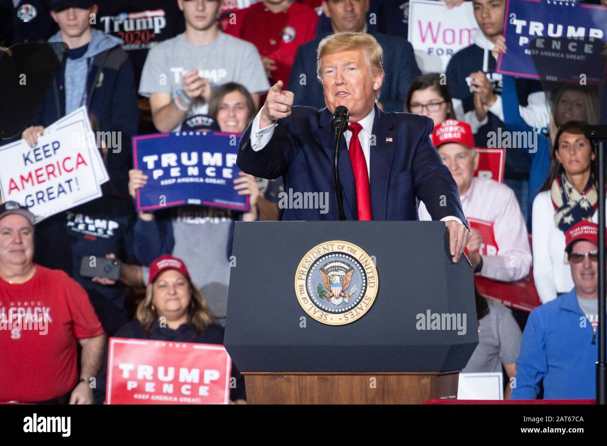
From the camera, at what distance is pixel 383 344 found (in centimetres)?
186

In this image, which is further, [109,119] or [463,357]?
[109,119]

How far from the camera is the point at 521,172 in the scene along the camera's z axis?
185 inches

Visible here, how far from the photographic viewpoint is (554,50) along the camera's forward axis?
187 inches

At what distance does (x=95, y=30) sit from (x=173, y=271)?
1.63 m

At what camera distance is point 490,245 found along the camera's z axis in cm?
463

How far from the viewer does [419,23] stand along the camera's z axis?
480 centimetres

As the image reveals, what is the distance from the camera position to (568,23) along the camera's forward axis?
476 centimetres

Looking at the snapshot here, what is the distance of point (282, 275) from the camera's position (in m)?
1.91

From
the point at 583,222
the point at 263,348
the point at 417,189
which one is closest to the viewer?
the point at 263,348

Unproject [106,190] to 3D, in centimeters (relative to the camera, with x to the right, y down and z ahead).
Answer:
(-121, -20, 479)

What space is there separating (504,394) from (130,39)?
123 inches

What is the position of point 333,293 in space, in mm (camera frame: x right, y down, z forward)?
(72, 171, 1891)

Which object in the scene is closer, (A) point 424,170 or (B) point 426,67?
(A) point 424,170

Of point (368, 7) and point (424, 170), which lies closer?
point (424, 170)

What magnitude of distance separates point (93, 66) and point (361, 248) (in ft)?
11.4

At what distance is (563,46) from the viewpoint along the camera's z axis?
4750mm

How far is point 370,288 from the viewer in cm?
189

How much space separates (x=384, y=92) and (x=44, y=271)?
2.32 meters

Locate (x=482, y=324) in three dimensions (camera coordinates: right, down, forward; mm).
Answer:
(1040, 593, 4531)

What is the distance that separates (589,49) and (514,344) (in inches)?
72.9

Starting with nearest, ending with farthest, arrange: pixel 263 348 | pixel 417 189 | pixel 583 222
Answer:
pixel 263 348, pixel 417 189, pixel 583 222

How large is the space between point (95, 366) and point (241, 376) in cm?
87
